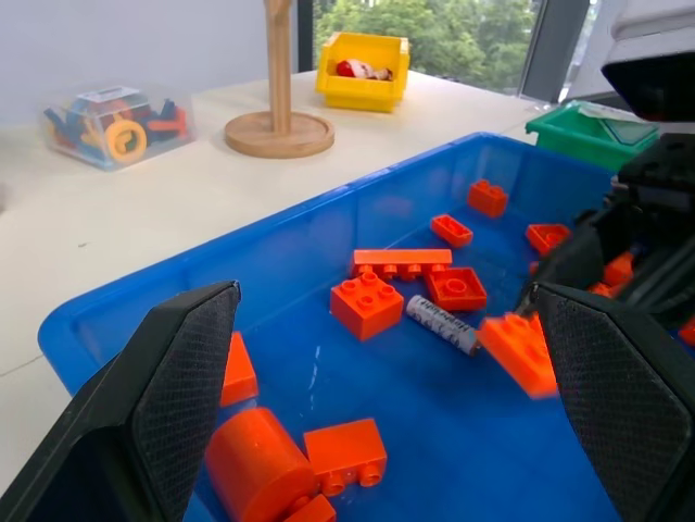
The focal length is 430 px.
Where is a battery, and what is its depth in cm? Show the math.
Location: (443, 323)
Edges: (408, 301), (478, 346)
Size in pixels = √((478 − 408)² + (346 − 301)²) = 83 px
Real size ≈ 4.7 cm
Distance from the camera = focal length × real size ÷ size in pixels = 430 × 4.7 ÷ 83 = 24.3 cm
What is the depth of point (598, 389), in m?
0.076
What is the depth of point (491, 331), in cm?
17.6
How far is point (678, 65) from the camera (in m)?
0.127
